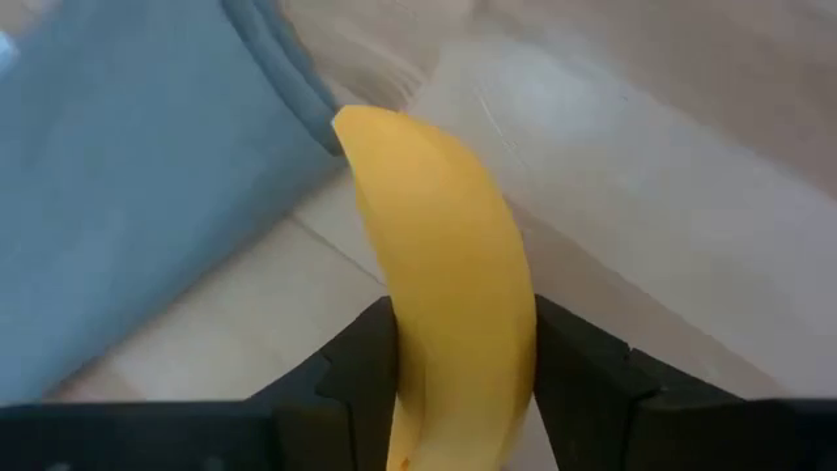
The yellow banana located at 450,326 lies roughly 0.026 m from the fingertips.
